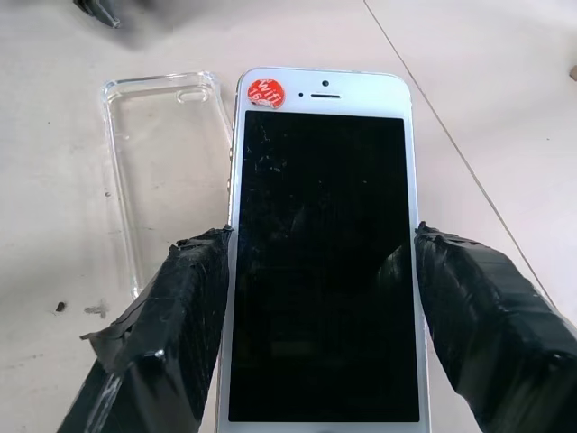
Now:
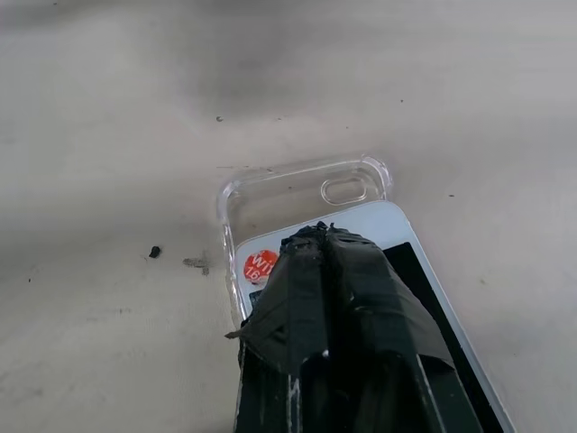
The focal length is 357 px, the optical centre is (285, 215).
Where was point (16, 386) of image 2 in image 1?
out of view
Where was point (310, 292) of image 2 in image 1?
on the gripper
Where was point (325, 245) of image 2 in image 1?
on the gripper
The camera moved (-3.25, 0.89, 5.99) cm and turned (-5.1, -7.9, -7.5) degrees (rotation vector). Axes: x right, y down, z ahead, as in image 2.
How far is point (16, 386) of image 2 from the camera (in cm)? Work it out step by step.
Match in image 1: out of view, so can't triangulate
Depth ≈ 7.9 cm
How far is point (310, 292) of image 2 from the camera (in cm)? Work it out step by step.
Match in image 1: it moves with the camera, so can't triangulate
Depth ≈ 6.4 cm
